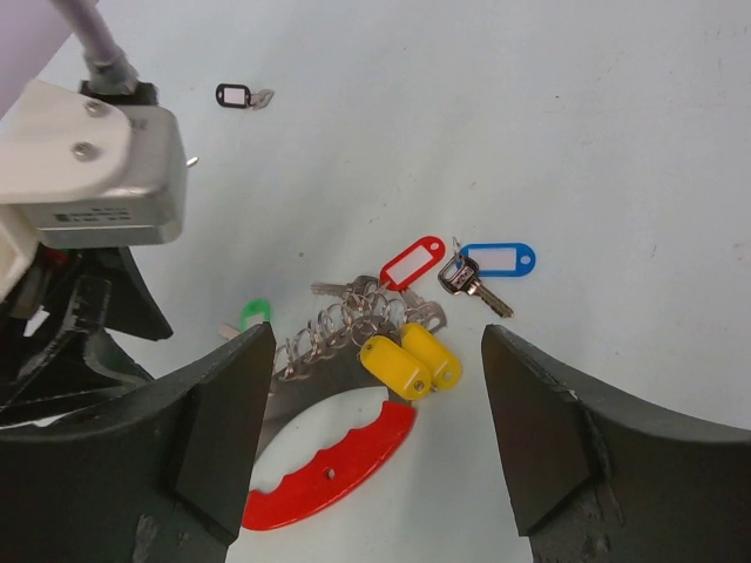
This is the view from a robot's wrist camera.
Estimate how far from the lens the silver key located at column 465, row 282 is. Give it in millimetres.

Its depth is about 284 mm.

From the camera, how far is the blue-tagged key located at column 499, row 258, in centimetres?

28.5 cm, roughly.

